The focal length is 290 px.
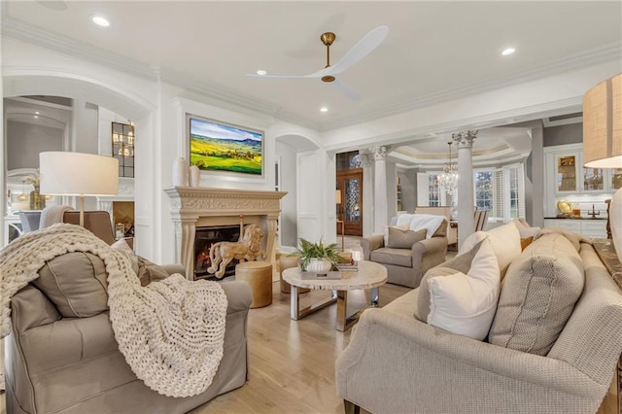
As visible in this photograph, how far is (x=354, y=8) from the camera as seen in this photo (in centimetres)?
239

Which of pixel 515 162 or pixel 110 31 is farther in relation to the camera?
pixel 515 162

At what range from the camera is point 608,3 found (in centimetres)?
237

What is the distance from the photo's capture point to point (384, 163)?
6.64 metres

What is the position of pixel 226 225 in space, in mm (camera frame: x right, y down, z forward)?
(-1208, 272, 4180)

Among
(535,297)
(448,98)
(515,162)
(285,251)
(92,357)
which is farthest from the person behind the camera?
(515,162)

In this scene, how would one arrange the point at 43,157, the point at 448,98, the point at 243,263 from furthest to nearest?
the point at 448,98 > the point at 243,263 > the point at 43,157

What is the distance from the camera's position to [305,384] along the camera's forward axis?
177 cm

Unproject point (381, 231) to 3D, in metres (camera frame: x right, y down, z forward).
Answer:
(1.30, 0.46, 5.36)

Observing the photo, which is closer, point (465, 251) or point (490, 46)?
point (465, 251)

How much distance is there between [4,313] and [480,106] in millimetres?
4820

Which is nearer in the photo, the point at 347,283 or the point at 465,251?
the point at 465,251

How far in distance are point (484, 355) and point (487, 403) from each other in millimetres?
196

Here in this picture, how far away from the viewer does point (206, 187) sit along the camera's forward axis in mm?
3887

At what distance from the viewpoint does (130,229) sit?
19.3 feet

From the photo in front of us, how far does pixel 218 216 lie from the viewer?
3965 millimetres

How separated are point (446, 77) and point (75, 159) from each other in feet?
13.1

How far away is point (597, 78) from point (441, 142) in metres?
4.87

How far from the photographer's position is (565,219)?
5234 millimetres

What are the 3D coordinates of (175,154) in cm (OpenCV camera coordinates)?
(-170, -67, 366)

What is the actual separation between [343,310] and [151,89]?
333 cm

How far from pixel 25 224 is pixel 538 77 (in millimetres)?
6214

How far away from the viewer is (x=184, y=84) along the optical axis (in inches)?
145
